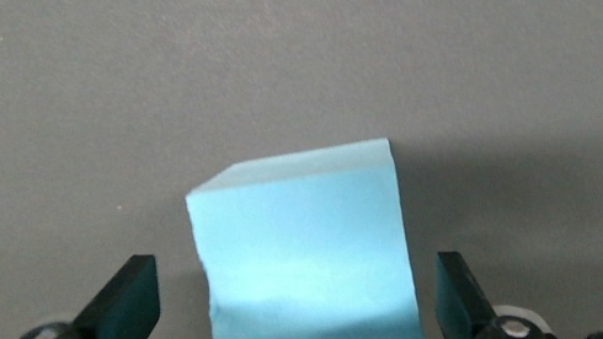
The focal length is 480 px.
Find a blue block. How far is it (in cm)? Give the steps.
Pixel: (302, 246)
Endpoints: (210, 286), (406, 253)
Apparent span = √((406 − 210)² + (286 − 253)²) = 199 px
True span ≈ 5.4 cm
Depth = focal length × true span ÷ apparent span = 480 × 5.4 ÷ 199 = 13.0 cm
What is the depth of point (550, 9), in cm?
18.2
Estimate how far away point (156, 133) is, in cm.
19.4
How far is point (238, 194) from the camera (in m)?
0.128
